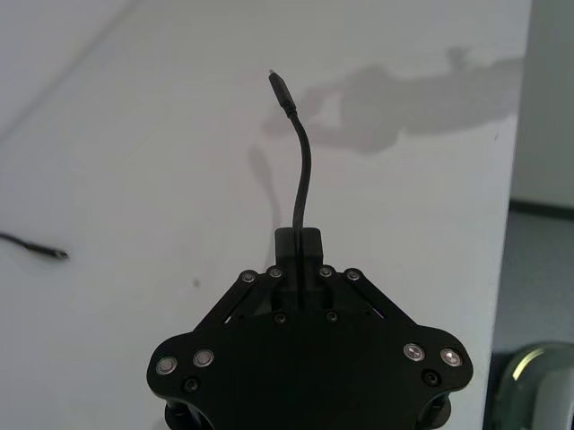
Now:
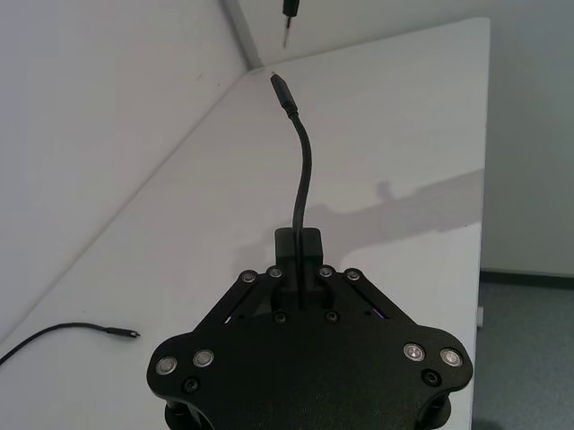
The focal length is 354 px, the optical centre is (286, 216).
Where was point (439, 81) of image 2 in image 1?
out of view
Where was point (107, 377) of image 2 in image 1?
[27, 304]
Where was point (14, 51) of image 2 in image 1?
out of view
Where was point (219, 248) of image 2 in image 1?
[174, 149]
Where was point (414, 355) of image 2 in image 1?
on the gripper
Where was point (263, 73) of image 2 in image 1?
out of view
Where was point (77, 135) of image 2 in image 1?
out of view
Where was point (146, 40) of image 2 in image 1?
out of view
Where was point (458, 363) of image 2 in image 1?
on the gripper
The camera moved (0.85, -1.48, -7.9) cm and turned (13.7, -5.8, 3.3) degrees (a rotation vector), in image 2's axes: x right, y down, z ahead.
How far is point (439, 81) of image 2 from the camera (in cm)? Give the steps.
Same point in image 1: out of view, so can't triangulate
Estimated depth ≈ 53.9 cm
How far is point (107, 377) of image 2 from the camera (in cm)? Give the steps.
Same point in image 1: (27, 304)
Lens distortion: small
Without the rotation = (27, 304) rotated by (-13.7, 5.8, -3.3) degrees = (65, 407)
Disparity in x = 65 - 107 = -42 px
Pixels from centre = 65 - 286 = -221 px
Depth = (focal length × move right - pixels from centre × move ahead) / disparity = (354 × 0.85 - (-221) × (-7.9)) / (-42) = (300.9 - 1745.9) / (-42) = -1445 / (-42) = 34.4 cm
